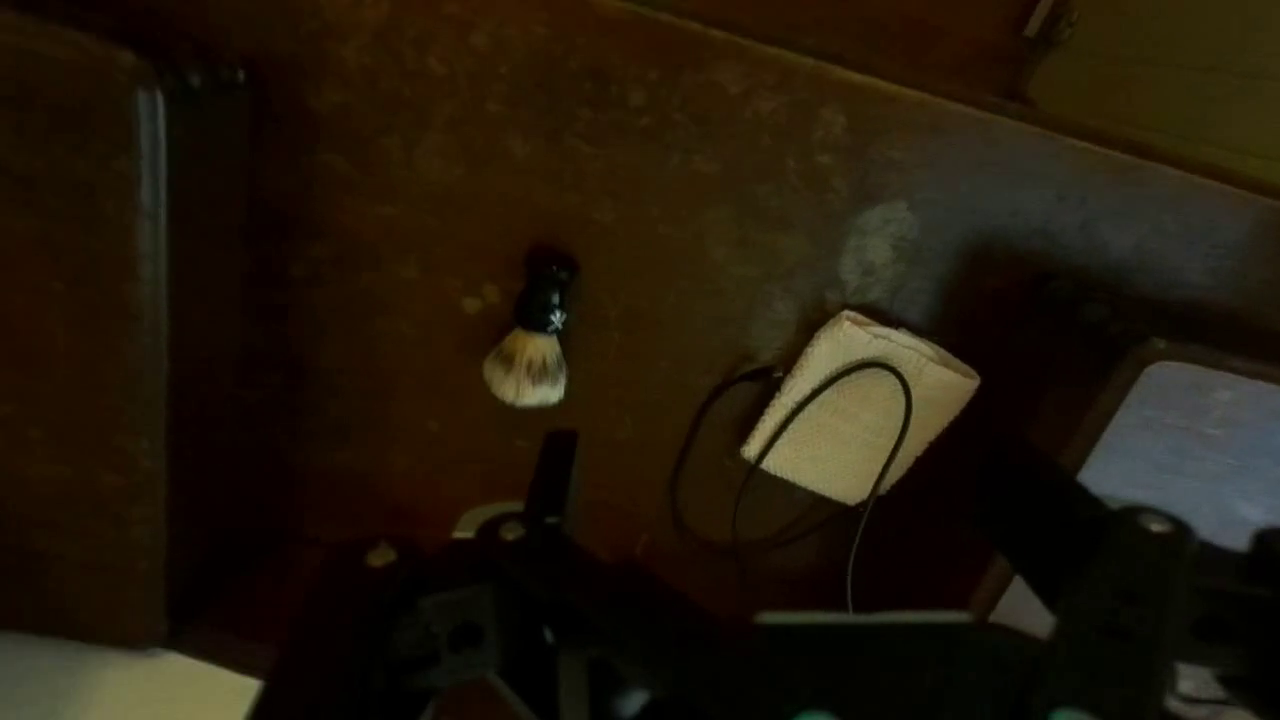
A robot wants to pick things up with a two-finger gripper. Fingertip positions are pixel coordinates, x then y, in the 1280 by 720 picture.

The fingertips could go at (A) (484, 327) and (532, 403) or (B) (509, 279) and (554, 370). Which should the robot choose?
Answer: A

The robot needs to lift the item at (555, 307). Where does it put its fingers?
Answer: [[484, 325], [576, 332]]

